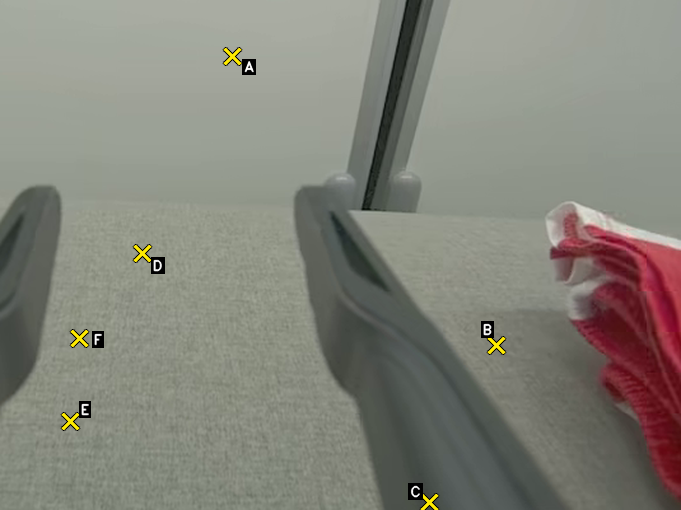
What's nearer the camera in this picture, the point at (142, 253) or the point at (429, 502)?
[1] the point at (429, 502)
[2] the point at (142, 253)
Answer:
1
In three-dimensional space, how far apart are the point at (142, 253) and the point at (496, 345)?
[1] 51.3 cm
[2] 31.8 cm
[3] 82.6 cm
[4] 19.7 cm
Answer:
4
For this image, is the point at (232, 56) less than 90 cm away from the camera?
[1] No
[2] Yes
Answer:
2
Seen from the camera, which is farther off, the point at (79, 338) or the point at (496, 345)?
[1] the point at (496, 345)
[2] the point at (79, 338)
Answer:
1
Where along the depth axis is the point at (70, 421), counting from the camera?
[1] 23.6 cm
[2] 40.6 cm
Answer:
1
